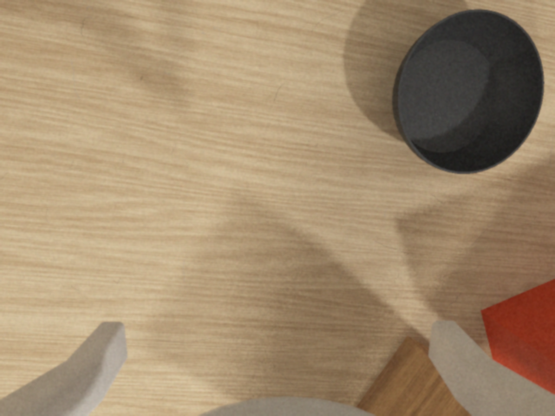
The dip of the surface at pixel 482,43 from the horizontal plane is 60 deg.
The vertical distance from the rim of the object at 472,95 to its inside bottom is 0.027 metres.
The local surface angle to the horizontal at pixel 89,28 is 0 deg.
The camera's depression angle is 75 deg.
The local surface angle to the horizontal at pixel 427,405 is 90 deg.
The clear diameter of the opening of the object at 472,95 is 0.089 metres.
